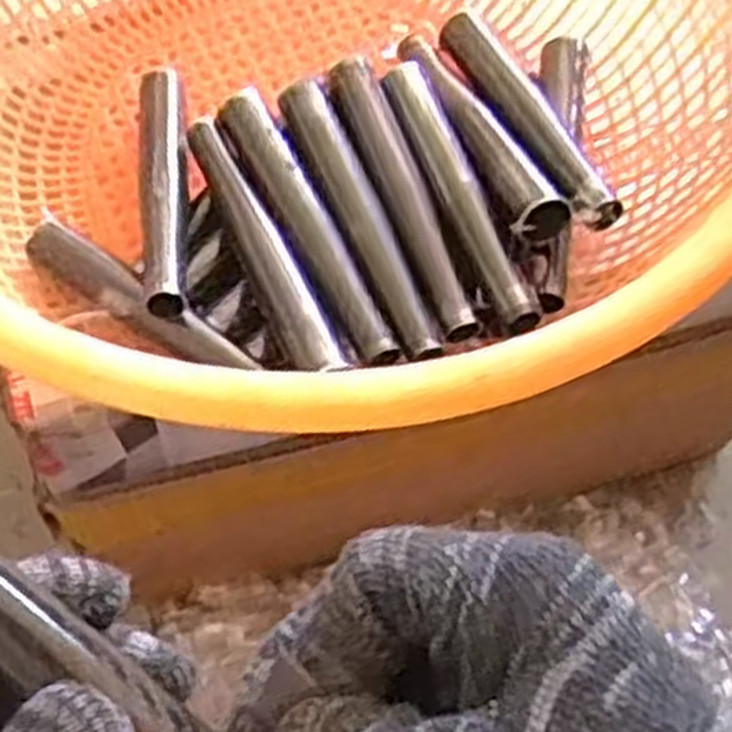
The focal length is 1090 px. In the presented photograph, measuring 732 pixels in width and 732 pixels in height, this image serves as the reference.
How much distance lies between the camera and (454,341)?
18.44 inches

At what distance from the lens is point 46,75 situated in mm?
564

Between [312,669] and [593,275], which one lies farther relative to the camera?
[593,275]

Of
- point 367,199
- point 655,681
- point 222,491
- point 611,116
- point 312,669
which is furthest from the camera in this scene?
point 222,491

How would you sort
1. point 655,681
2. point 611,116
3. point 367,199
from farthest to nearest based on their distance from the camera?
1. point 611,116
2. point 367,199
3. point 655,681

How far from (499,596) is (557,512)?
0.538m

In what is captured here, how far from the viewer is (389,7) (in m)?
0.598

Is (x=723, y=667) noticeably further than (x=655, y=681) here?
Yes

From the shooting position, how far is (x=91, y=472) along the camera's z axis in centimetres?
52.6

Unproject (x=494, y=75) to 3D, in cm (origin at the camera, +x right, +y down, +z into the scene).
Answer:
(6.0, -13.6, 53.8)

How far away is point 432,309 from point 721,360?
301 mm

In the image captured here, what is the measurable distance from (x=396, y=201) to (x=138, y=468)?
0.183 metres

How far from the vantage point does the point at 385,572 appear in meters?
0.237

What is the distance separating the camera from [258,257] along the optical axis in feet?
1.541

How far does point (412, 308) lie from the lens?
46.5 centimetres

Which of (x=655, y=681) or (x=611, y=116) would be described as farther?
(x=611, y=116)

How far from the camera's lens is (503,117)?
0.520 metres

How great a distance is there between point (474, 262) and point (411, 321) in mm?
40

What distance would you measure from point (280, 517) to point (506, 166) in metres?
0.288

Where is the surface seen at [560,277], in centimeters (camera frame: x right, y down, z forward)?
(8.5, -3.8, 49.4)

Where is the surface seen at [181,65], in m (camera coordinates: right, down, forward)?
(-0.096, -0.154, 0.576)

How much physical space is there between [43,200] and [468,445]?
12.83 inches

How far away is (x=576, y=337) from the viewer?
1.183 feet
